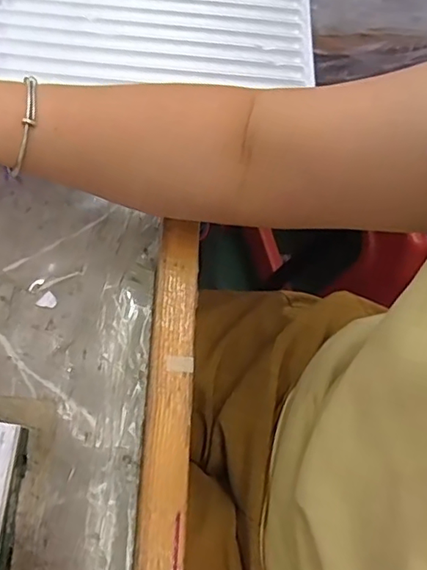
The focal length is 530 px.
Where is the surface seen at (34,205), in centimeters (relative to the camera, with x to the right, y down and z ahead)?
(-14.6, -6.4, 40.2)

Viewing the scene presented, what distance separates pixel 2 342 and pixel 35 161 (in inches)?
5.43

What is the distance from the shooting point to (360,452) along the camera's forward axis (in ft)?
0.995

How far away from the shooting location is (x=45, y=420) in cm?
35.6

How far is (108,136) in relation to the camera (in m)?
0.305

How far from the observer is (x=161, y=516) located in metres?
0.334

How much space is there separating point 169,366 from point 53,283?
0.107 meters

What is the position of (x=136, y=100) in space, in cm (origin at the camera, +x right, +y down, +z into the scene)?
(-4.9, -11.3, 31.1)

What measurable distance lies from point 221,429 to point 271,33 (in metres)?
0.351

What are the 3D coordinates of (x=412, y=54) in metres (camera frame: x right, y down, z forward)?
(0.280, -0.342, 0.821)

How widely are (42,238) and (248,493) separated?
9.79 inches

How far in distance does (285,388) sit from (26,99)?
12.34 inches

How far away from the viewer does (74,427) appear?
35.9 cm

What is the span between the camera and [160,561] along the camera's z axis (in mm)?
329

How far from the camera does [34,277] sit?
0.383 meters

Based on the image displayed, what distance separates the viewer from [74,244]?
0.402m

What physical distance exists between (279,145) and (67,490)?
9.98 inches

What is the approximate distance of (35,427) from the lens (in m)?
0.353
